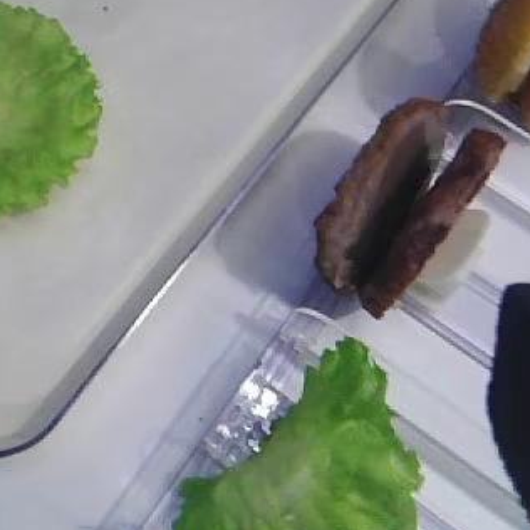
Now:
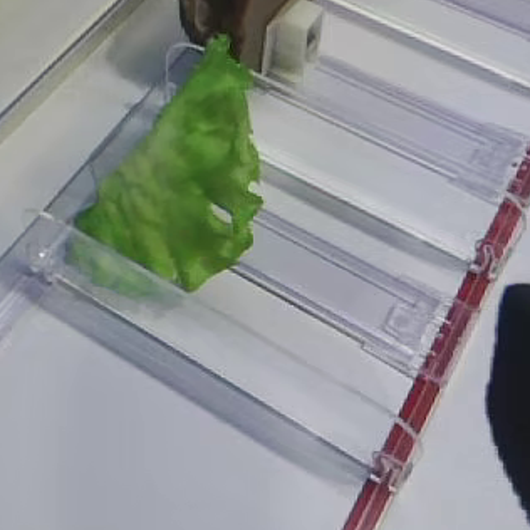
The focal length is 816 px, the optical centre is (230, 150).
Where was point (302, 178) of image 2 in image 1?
[435, 440]
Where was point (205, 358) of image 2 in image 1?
out of view
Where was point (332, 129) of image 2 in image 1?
[471, 371]
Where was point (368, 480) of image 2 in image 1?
out of view
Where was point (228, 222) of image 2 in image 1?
out of view
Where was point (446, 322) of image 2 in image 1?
out of view
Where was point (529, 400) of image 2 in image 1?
on the gripper
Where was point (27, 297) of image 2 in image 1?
out of view
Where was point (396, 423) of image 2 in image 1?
out of view
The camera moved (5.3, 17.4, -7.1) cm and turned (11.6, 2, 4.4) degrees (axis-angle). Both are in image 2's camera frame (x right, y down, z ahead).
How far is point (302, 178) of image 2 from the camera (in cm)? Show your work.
Same point in image 1: (435, 440)
Lens distortion: small
Corrected for the turn = (435, 440) rotated by (-11.6, -2, -4.4) degrees = (454, 622)
Parallax in y = 622 - 178 = 444 px
Pixels from centre = 622 - 150 = 472 px
Depth = (focal length · move down - pixels from centre · move ahead) / parallax = (816 · 17.4 - 472 · (-7.1)) / 444 = (14198.4 - (-3351.2)) / 444 = 17549.6 / 444 = 39.5 cm
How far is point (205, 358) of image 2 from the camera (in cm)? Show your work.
Same point in image 1: out of view, so can't triangulate
Depth ≈ 34.2 cm
